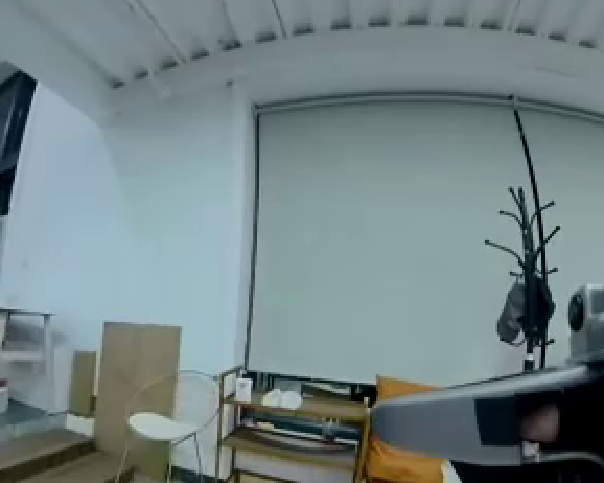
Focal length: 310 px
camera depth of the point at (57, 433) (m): 1.32
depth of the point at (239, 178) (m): 2.02
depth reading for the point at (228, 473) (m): 1.42
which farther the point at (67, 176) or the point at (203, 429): point at (67, 176)
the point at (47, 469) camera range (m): 0.99
